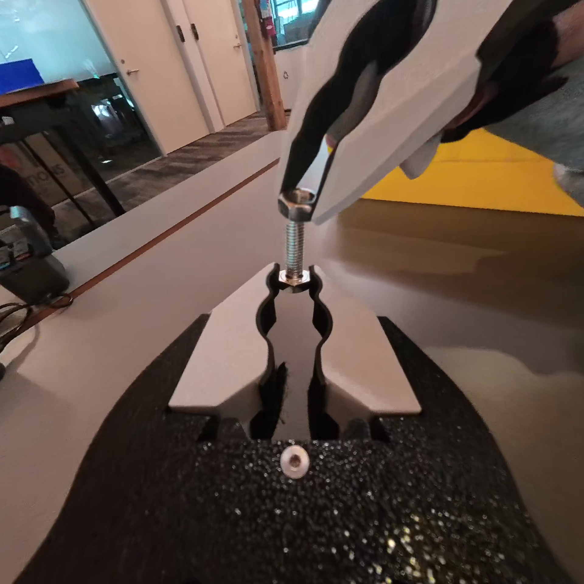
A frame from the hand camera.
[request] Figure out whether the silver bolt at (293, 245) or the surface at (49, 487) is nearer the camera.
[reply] The silver bolt at (293, 245)
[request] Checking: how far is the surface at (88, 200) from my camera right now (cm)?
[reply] 274.7 centimeters
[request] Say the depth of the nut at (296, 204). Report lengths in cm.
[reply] 9.9 centimeters
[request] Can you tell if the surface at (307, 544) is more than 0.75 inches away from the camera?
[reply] Yes
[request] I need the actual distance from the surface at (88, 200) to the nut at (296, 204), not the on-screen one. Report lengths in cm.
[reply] 363.1 centimeters
